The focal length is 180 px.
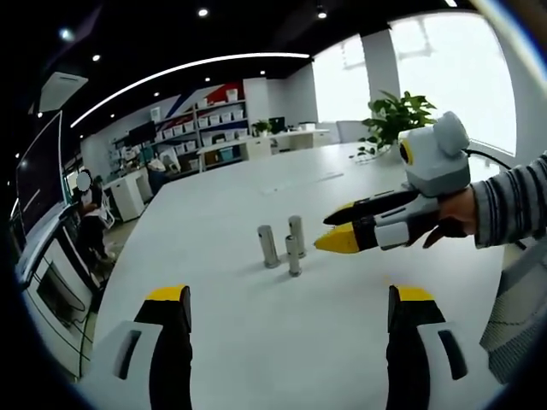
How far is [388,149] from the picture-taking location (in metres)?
0.725

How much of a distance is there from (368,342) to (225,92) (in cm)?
579.5

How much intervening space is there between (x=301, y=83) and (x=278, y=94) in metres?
0.944

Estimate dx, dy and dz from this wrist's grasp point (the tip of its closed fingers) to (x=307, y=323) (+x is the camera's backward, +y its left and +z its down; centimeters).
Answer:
(-5.8, -2.1, 7.0)

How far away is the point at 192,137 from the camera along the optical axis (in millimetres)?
4204

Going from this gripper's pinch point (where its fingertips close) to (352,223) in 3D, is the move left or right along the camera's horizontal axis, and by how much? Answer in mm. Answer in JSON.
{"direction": "right", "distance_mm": 66}

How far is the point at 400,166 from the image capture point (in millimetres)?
680

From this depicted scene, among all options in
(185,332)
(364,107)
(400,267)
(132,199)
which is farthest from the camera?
(364,107)

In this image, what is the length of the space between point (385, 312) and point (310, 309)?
9.2 cm

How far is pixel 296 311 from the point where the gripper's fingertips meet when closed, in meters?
0.098

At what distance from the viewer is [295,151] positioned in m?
1.147

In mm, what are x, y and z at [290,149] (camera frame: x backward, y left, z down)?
(-4123, -118, -1429)

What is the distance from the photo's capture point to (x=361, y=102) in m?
2.783

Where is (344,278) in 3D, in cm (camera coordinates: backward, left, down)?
(-22.6, -8.2, 9.4)

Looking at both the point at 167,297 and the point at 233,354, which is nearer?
the point at 167,297

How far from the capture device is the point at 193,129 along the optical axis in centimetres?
408.9

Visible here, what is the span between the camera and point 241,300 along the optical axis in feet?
0.695

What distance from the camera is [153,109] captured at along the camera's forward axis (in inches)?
136.23

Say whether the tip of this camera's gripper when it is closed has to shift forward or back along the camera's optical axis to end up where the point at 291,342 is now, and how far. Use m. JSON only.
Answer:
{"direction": "forward", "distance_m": 0.039}

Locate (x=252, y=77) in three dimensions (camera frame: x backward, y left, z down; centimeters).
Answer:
(-441.2, 100.1, -405.5)

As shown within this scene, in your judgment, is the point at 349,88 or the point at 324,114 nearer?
the point at 349,88

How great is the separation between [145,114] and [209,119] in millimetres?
2144

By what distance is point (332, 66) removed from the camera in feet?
9.839

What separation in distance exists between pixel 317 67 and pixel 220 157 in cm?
346.2

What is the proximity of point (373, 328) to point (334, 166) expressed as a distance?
66.8 centimetres

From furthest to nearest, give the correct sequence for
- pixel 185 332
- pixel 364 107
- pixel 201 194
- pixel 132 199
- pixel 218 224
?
1. pixel 364 107
2. pixel 132 199
3. pixel 201 194
4. pixel 218 224
5. pixel 185 332

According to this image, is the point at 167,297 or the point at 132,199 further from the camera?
the point at 132,199
